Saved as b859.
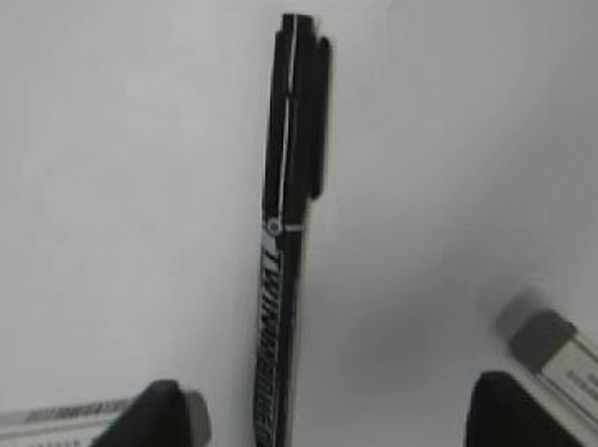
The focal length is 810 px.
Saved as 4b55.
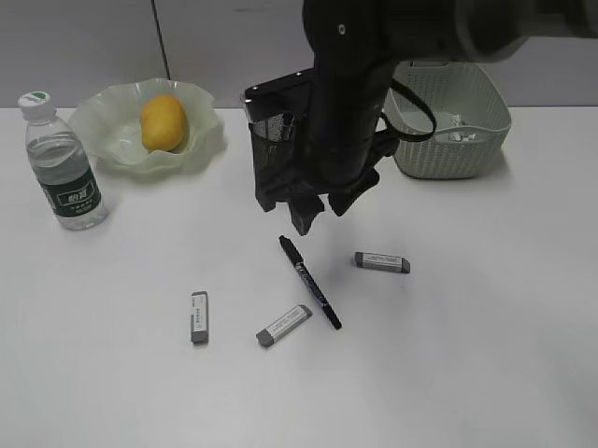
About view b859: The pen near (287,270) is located 3.4 inches from the end effector's fingertips.
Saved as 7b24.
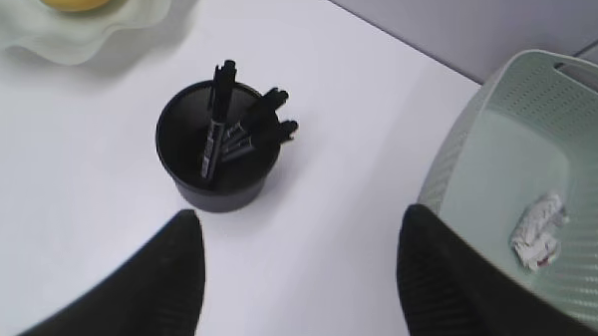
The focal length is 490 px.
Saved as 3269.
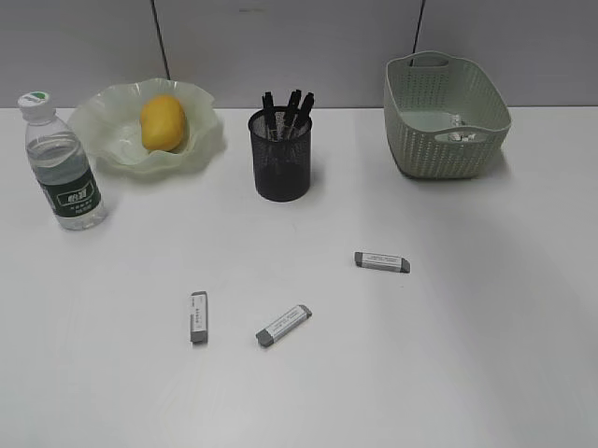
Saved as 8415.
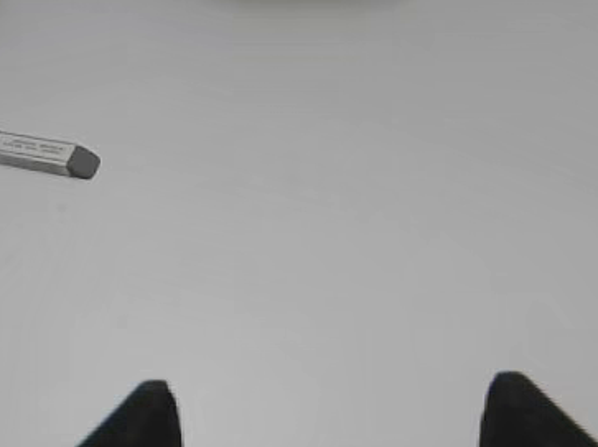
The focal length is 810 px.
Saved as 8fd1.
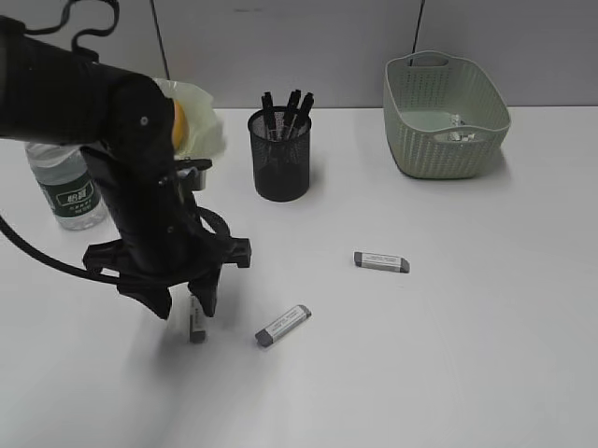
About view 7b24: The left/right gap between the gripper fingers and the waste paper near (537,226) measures 8.2 inches to the right.
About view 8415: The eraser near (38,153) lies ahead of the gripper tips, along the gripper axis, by 13.1 inches.
